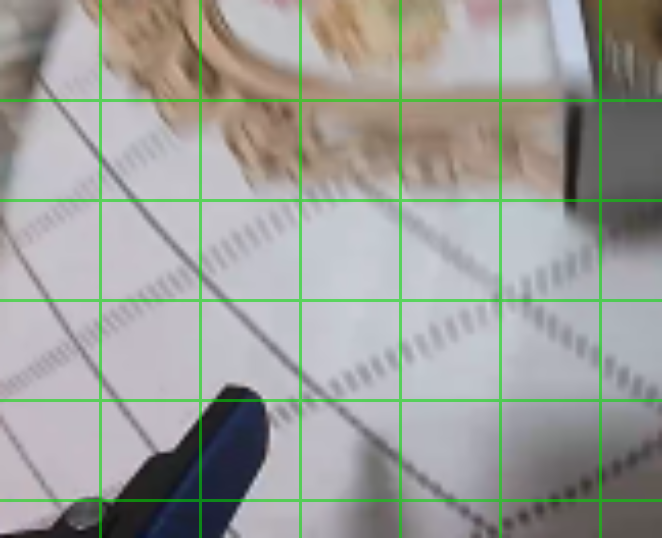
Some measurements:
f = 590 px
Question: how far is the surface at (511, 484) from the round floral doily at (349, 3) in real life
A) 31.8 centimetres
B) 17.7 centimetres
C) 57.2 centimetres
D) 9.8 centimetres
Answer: B)

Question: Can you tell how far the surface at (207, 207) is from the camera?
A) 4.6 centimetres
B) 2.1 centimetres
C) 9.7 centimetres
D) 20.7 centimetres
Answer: D)

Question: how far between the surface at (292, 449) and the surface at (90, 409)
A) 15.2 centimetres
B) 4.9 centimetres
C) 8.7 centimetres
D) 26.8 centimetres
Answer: C)

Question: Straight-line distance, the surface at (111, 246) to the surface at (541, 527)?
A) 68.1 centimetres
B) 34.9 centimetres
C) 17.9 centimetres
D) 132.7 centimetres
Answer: C)

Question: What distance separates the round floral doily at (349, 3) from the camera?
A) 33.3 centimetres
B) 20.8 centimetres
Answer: B)

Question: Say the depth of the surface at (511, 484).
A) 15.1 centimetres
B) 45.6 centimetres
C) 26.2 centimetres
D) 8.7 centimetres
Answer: A)

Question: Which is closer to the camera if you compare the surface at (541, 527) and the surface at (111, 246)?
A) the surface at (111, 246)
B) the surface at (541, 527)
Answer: B)

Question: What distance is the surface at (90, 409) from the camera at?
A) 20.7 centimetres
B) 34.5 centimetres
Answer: A)

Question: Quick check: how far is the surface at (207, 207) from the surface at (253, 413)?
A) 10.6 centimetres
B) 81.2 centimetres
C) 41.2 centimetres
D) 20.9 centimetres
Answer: A)

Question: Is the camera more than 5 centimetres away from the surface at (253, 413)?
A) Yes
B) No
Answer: A)

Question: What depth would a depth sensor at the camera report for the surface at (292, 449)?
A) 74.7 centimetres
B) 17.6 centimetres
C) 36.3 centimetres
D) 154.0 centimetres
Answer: B)

